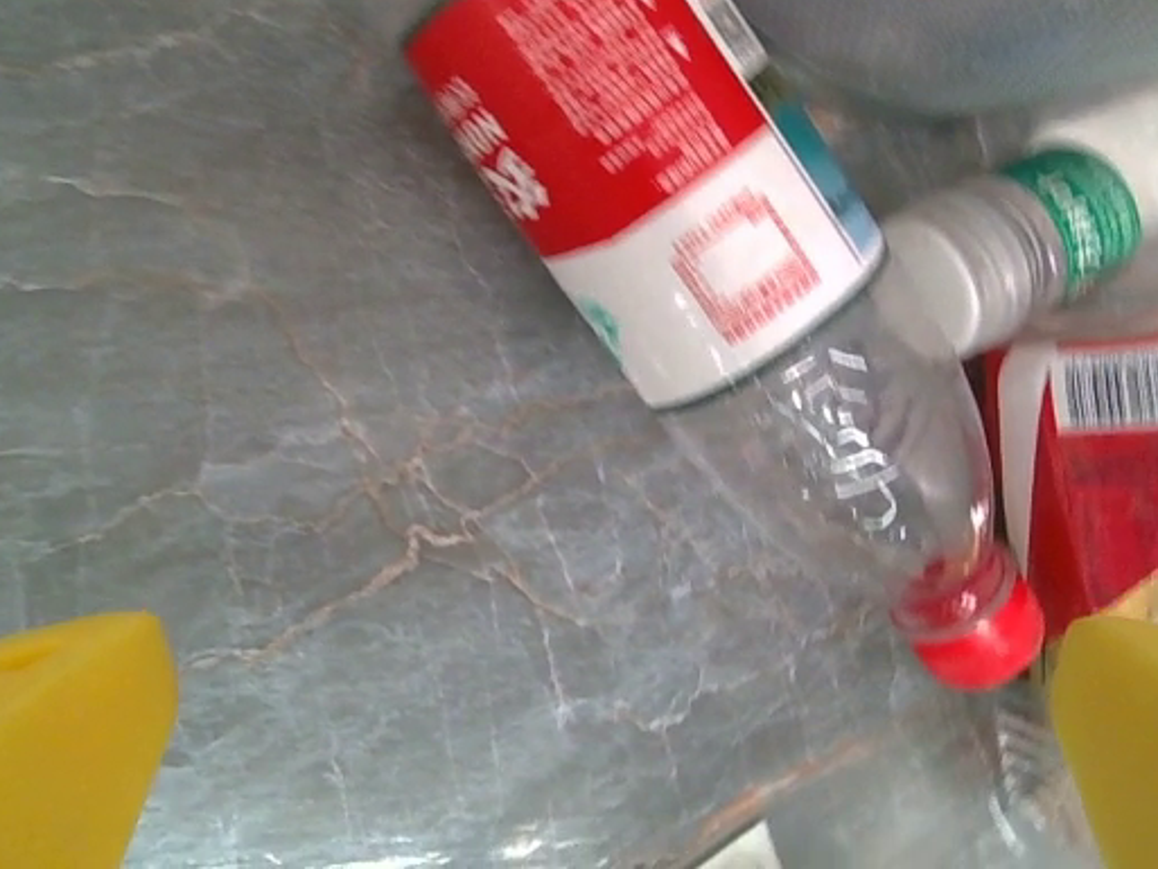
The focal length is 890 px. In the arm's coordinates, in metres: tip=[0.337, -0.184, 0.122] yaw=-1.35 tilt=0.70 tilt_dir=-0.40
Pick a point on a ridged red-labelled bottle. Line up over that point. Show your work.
Ridged red-labelled bottle: pixel (554, 5)
Going straight down, the gripper lands at: (396, 538)
Offset right in the image ≈ 0.015 m
Offset up in the image ≈ 0.098 m
Image right, in the arm's axes = (cos(yaw), sin(yaw)) = (cos(-1.35), sin(-1.35)) = (0.219, -0.976)
Image up, in the arm's axes = (-sin(yaw), cos(yaw)) = (0.976, 0.219)
Move = offset right × image right + offset up × image up = 0.015 × (0.219, -0.976) + 0.098 × (0.976, 0.219) = (0.099, 0.007) m
Goal = tip + move = (0.337, -0.184) + (0.099, 0.007) = (0.436, -0.177) m
Length of the move = √(0.099² + 0.007²) = 0.099 m
Lined up before the move (within 0.02 m)? 0.099 ≥ 0.02, so no
